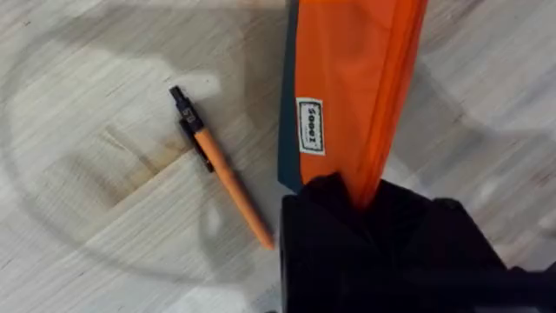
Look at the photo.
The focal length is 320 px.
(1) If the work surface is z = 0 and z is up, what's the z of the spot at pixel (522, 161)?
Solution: 0 cm.
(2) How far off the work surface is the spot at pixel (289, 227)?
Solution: 13 cm.
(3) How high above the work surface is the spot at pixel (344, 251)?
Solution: 15 cm.
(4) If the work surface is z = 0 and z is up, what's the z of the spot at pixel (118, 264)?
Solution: 0 cm.
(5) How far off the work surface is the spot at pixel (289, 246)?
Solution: 14 cm.
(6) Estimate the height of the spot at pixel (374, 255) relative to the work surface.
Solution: 15 cm.
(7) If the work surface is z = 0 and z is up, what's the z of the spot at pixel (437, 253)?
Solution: 16 cm.
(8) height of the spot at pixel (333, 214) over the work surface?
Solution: 13 cm.
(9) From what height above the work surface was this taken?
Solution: 23 cm.
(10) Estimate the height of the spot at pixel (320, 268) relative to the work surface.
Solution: 15 cm.
